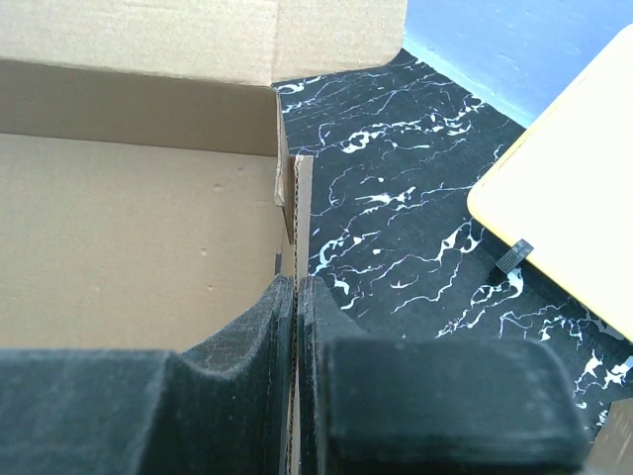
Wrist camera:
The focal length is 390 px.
(1) Where along the depth axis is the surface at (x=499, y=139), counting from the camera? Answer in centimeters. Format: JSON
Solution: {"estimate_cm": 44.4}
(2) Please identify which of the surface at (x=585, y=159) and the surface at (x=394, y=109) is nearest the camera. Format: JSON
Solution: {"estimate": "surface at (x=585, y=159)"}
(3) From the camera's viewpoint, is the surface at (x=478, y=77) closer in than the surface at (x=590, y=263)? Format: JSON
Solution: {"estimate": false}
(4) How far back from the lens is the surface at (x=426, y=93)? Answer in centimeters. Format: JSON
Solution: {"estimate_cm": 49.5}
(5) From the viewpoint of this shot, is the surface at (x=420, y=64) under 100 cm away? Format: JSON
Solution: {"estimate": true}
